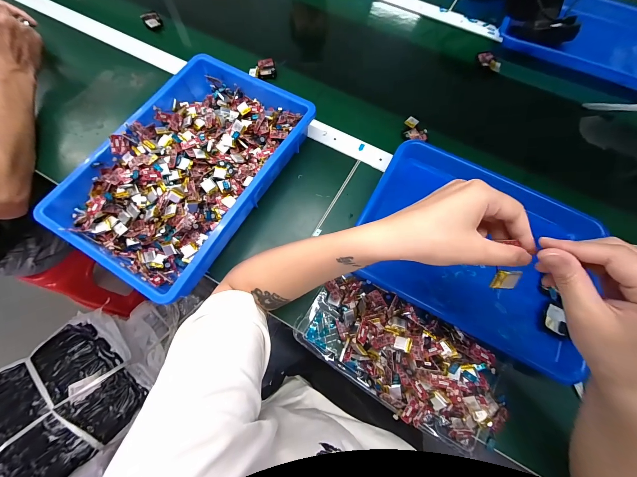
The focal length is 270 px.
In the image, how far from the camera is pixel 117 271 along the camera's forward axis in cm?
34.4

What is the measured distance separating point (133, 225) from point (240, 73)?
31.1 centimetres

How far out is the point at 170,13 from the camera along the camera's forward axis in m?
1.005

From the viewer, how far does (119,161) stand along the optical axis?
0.412 m

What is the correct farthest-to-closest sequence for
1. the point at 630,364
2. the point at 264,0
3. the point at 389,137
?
1. the point at 264,0
2. the point at 389,137
3. the point at 630,364

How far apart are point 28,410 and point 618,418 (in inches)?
38.64

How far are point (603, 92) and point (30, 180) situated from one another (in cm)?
106.3

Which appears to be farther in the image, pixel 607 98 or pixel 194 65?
pixel 607 98

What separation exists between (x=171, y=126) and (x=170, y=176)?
8.4 cm

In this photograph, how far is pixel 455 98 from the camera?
2.384 ft

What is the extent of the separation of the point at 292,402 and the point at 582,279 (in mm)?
391

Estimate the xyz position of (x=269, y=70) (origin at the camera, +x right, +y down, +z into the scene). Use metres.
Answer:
(-0.097, -0.331, 0.532)

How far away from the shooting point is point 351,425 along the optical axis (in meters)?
0.380

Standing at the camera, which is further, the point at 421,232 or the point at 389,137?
the point at 389,137

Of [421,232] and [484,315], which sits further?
[484,315]

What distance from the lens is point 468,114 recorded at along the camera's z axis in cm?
74.1

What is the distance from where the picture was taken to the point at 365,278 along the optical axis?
373 millimetres

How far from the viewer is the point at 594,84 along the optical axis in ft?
1.734

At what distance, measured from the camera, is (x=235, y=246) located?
16.68 inches

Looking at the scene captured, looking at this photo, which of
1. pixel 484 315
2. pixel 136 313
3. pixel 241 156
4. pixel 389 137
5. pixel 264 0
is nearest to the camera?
pixel 484 315

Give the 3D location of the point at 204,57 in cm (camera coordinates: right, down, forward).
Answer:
(-19.6, -31.0, 46.1)

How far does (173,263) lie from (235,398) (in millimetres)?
245

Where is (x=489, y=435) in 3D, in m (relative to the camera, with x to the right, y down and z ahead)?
(0.207, 0.238, 0.325)
